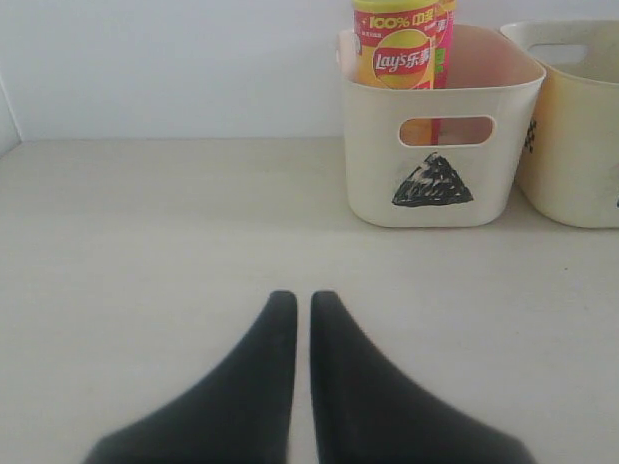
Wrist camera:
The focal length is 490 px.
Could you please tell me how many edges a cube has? Twelve edges
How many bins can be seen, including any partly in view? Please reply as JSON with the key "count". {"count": 2}
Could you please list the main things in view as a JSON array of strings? ["bins", "Lay's container", "table surface", "wall", "gripper fingers"]
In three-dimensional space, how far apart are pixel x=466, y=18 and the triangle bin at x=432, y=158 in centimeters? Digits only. 26.9
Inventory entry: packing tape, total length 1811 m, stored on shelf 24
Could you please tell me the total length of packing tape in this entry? 1811 m
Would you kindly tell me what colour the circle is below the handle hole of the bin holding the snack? The shape below the handle hole is actually a triangle rather than a circle, and it is black.
